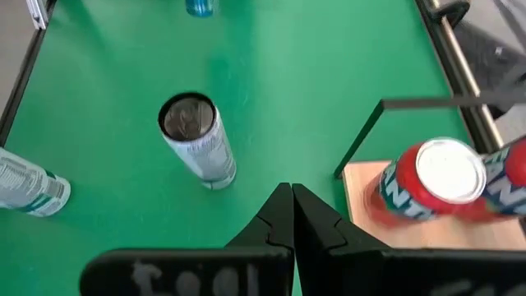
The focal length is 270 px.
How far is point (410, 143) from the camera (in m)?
0.407
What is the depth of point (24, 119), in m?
0.428
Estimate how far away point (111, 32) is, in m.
0.508
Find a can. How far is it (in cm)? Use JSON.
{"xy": [191, 123], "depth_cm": 24.4}
